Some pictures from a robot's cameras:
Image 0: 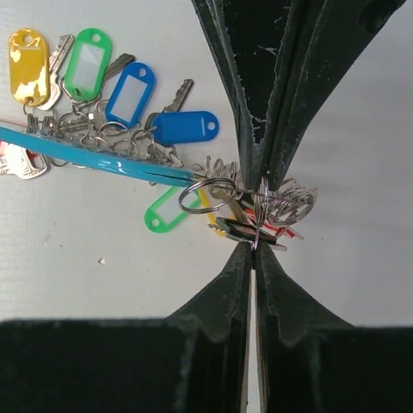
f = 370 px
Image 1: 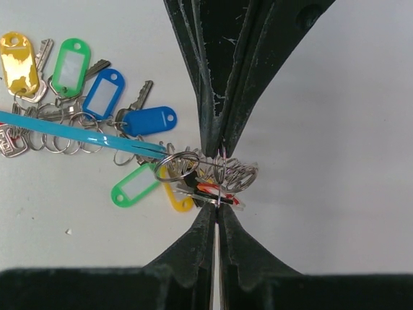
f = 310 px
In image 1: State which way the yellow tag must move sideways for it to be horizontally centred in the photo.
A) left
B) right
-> B) right
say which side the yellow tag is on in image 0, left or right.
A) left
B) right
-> A) left
